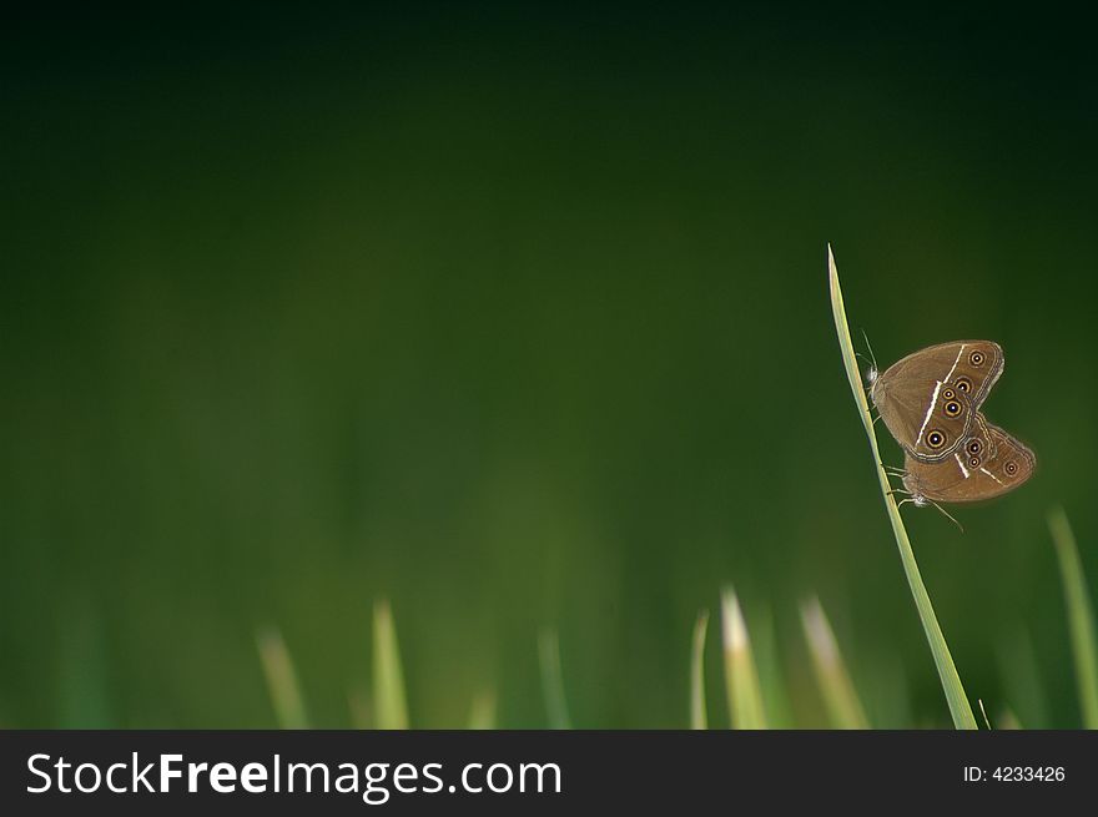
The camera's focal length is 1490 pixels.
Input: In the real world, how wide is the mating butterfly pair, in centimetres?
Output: 2.9 centimeters
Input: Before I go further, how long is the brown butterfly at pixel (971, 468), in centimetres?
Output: 2.4 centimeters
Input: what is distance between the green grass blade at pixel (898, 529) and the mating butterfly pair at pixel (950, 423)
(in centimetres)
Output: 5.7 centimeters
